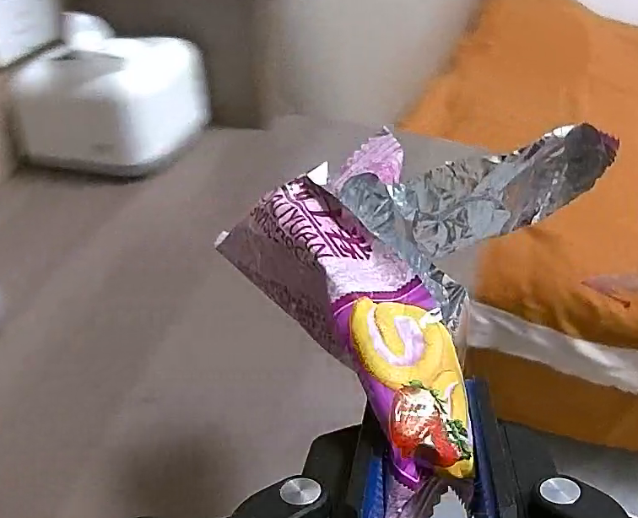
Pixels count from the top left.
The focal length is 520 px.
Estimate how far from the lens the spot at pixel <634, 399> is.
75.8cm
What's the distance to the spot at pixel <341, 34> from the camera position?
67.1cm
the depth at the spot at pixel <429, 91>?
99.9cm
Not the pixel distance, the real one: how far is the spot at pixel <634, 399> from the spot at pixel <341, 34>?
76.5cm
I'm trying to figure out if the spot at pixel <115, 512> or the spot at pixel <95, 383> is closer to the camera. Which?
the spot at pixel <115, 512>
How far does the spot at pixel <56, 224> sit from the spot at pixel <429, 91>?
81.6cm
